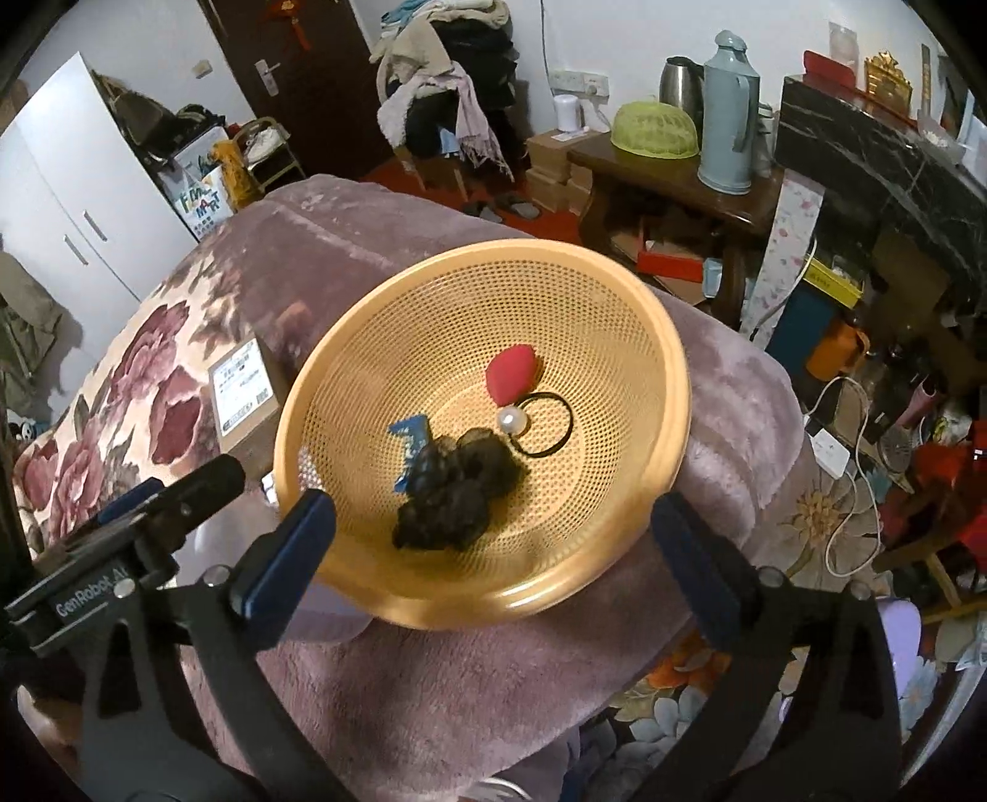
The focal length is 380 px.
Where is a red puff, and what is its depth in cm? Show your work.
Position in the image: (512, 371)
Edge pixels: (487, 390), (536, 358)
Apparent size = sqrt((536 - 487)^2 + (390 - 358)^2) = 59 px
Actual size: about 5.2 cm
Distance from the camera = focal length * actual size / apparent size = 380 * 5.2 / 59 = 33.5 cm
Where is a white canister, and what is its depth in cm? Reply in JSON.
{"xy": [567, 104], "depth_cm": 111.3}
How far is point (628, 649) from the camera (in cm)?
20.6
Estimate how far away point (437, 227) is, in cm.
54.1
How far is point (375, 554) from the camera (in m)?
0.229
